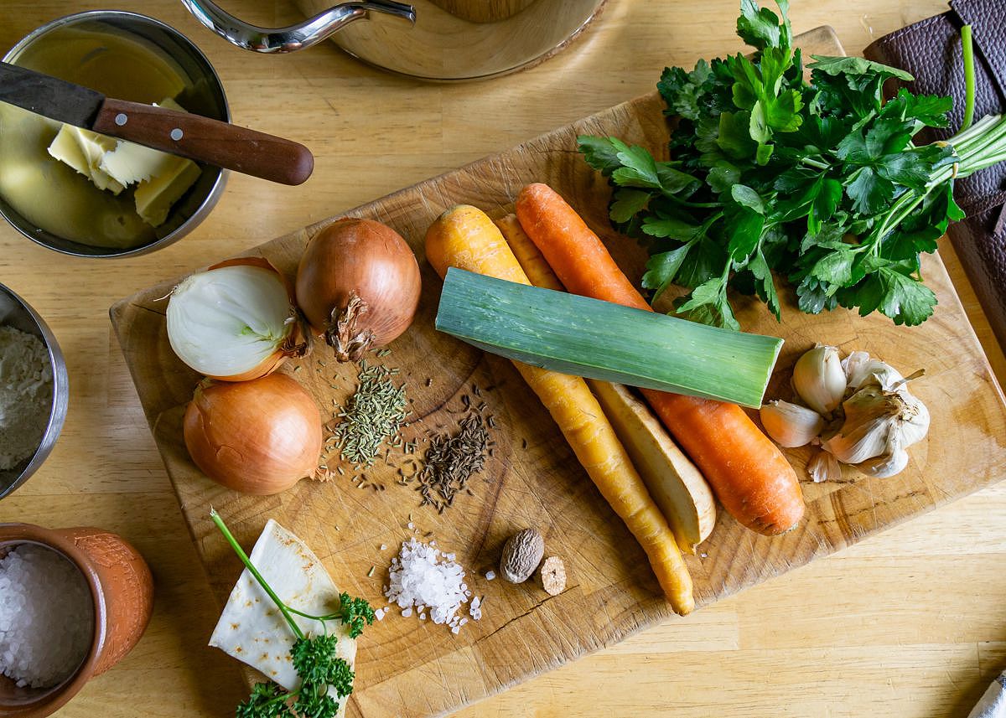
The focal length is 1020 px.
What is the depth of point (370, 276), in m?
0.524
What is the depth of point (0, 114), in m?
0.560
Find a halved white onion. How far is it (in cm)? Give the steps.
Location: (233, 321)
Edges: (167, 322), (296, 317)
Apparent size = √((296 − 167)² + (322 − 317)²) = 129 px
Real size ≈ 6.8 cm
Distance = focal length × real size / apparent size = 1020 × 6.8 / 129 = 53.8 cm
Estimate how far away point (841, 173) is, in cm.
51.9
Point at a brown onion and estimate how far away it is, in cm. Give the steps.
Location: (358, 286)
Edges: (355, 360), (358, 219)
Apparent size = √((358 − 355)² + (360 − 219)²) = 141 px
Real size ≈ 7.3 cm
Distance = focal length × real size / apparent size = 1020 × 7.3 / 141 = 52.8 cm
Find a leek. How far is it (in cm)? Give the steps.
Location: (604, 340)
Edges: (442, 304), (770, 373)
Apparent size = √((770 − 442)² + (373 − 304)²) = 335 px
Real size ≈ 17.8 cm
Distance = focal length × real size / apparent size = 1020 × 17.8 / 335 = 54.2 cm
